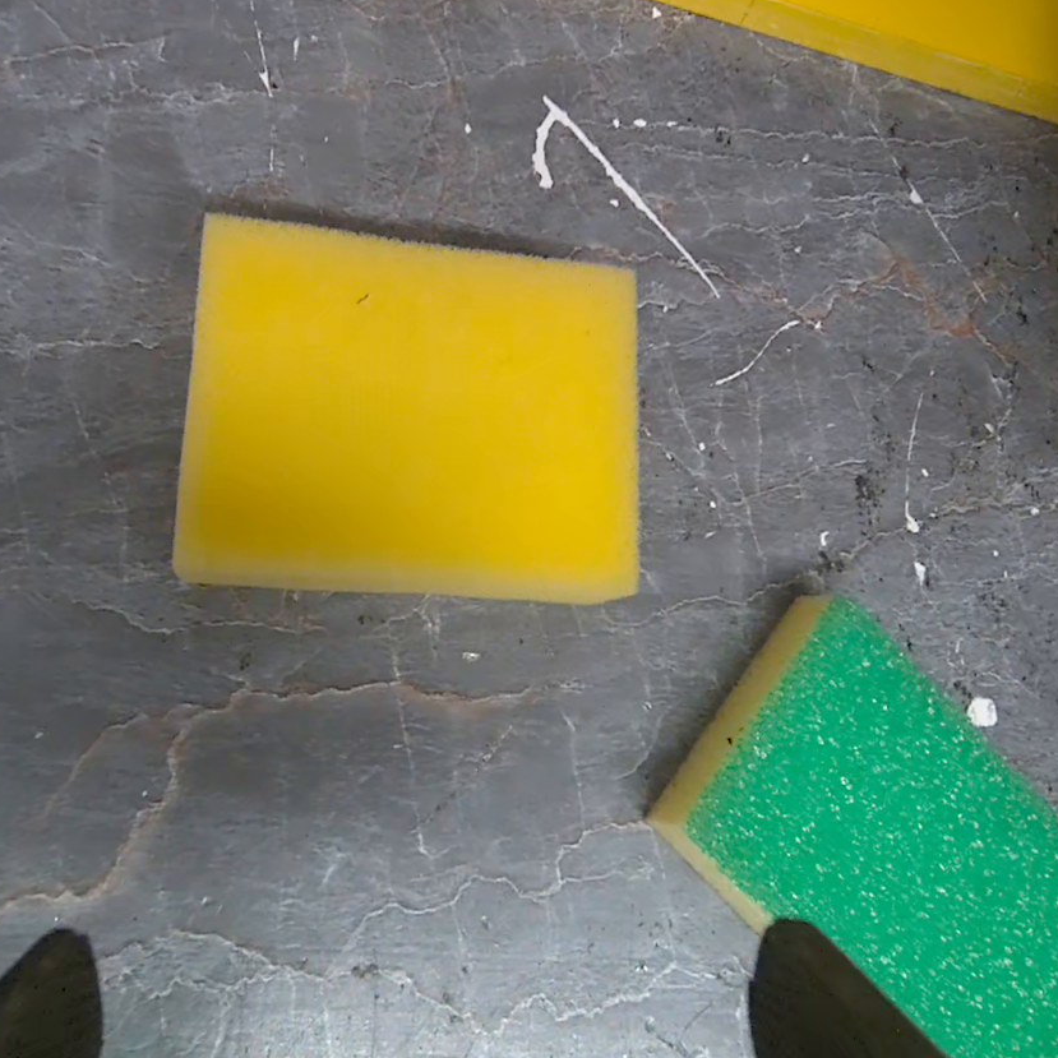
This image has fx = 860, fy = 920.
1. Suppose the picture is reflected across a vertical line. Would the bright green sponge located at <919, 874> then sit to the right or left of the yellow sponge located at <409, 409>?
left
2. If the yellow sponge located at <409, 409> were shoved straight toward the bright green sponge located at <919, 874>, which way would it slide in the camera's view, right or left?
right
